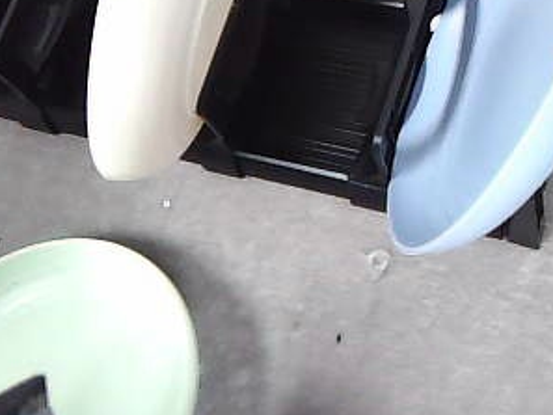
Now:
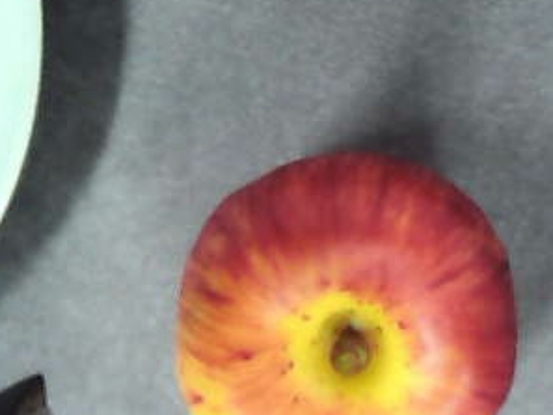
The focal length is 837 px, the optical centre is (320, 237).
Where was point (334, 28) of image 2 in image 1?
[362, 402]
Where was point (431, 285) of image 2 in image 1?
out of view
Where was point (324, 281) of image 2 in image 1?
out of view
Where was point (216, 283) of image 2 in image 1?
out of view
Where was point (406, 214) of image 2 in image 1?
out of view
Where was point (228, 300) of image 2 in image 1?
out of view
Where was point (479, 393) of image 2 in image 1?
out of view
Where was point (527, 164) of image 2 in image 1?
out of view
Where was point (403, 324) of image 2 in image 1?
out of view
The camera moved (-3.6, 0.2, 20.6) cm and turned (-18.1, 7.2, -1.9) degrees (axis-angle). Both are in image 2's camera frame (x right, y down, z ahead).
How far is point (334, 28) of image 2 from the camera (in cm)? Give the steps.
In image 1: (362, 402)
Lens distortion: small
Corrected for the turn = (362, 402) rotated by (18.1, -7.2, 1.9) degrees = (255, 134)
Shift in y = 134 - 28 = 106 px
Pixels from centre = 134 - 237 = -103 px
Depth = (focal length · move down - pixels from centre · move ahead) / shift = (837 · 0.2 - (-103) · 20.6) / 106 = (167.4 - (-2121.8)) / 106 = 2289.2 / 106 = 21.6 cm
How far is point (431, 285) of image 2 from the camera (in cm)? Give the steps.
In image 1: out of view, so can't triangulate
Estimated depth ≈ 15.2 cm
